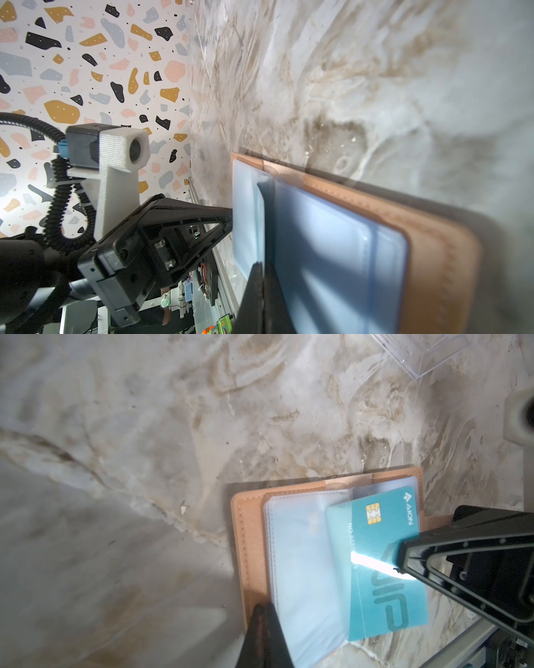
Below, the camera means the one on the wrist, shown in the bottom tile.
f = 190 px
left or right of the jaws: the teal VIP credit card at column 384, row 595 right
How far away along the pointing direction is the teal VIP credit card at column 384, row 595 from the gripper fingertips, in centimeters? roughly 2.1 centimeters
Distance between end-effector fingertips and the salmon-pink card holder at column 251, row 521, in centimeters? roughly 4.5 centimeters
